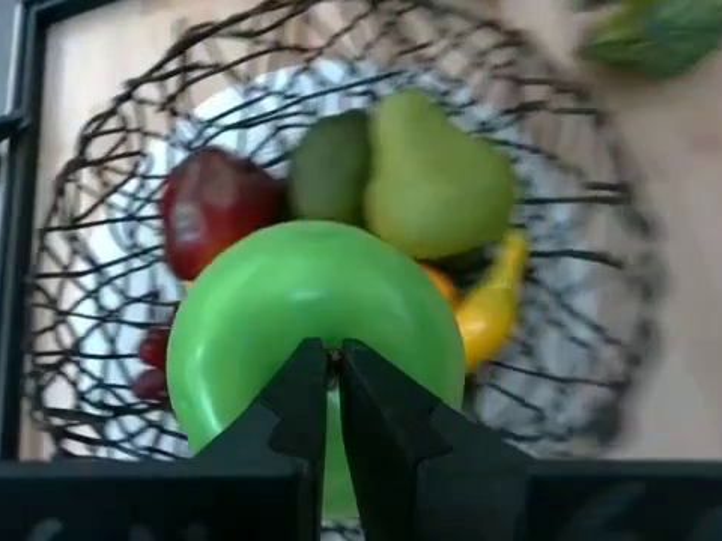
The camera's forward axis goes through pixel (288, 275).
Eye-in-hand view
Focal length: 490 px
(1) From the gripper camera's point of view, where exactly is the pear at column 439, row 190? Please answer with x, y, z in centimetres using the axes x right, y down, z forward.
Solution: (7.4, -4.1, 23.7)
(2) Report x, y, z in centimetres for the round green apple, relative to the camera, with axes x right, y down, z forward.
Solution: (0.5, 0.1, 11.1)
